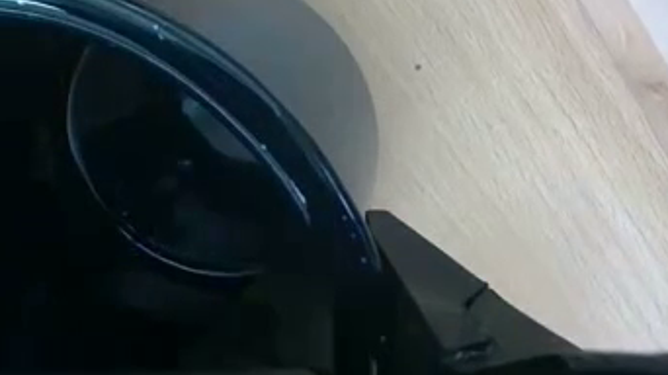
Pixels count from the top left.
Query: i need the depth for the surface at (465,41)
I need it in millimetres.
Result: Close to 168 millimetres.
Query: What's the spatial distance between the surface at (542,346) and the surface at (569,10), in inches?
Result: That's roughly 4.8 inches.
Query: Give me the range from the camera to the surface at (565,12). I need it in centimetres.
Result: It's 16.4 centimetres away.
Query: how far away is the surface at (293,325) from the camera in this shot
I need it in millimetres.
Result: The surface at (293,325) sits about 68 millimetres away.
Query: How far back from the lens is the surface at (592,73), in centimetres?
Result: Roughly 17.0 centimetres from the viewpoint.
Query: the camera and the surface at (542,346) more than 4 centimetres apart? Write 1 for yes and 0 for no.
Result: 1
